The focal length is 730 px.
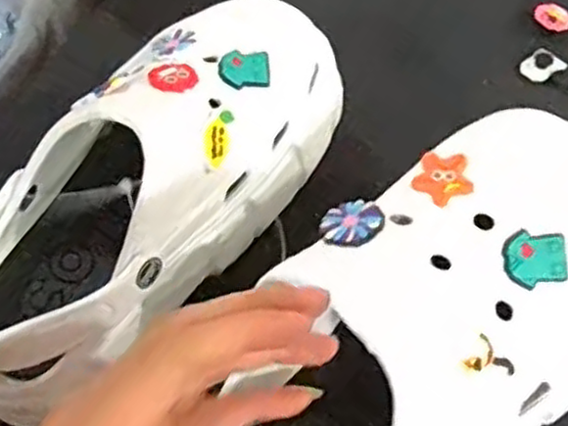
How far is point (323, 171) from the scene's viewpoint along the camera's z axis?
0.43 meters

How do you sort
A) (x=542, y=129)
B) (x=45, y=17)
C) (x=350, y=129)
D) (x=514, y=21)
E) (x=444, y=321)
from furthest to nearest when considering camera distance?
(x=45, y=17)
(x=514, y=21)
(x=350, y=129)
(x=542, y=129)
(x=444, y=321)

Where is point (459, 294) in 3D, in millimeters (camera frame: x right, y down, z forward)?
(68, 32, 300)

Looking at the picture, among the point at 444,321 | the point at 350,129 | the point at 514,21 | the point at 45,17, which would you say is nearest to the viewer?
the point at 444,321

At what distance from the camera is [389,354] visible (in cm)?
28.0

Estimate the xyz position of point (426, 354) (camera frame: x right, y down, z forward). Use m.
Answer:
(0.053, 0.053, 0.286)

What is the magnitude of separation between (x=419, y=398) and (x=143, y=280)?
0.13 meters

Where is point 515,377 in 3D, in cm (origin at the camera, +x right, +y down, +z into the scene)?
(8.8, 6.3, 29.6)

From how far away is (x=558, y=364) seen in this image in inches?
12.08

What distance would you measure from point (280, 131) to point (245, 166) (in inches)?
1.12

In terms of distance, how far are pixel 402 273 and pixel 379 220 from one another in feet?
0.08

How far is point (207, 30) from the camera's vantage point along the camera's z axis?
37.0 centimetres

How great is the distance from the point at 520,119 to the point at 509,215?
50 millimetres

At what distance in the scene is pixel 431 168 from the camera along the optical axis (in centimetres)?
31.8

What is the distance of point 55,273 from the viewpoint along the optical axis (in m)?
0.35

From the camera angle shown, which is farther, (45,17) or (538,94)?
(45,17)

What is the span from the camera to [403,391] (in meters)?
0.28

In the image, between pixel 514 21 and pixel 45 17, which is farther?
pixel 45 17

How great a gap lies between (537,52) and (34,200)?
0.33 m

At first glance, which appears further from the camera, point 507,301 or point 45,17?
point 45,17

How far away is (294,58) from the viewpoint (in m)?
0.37

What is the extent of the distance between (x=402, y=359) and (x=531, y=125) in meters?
0.12

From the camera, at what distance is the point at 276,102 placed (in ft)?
1.19
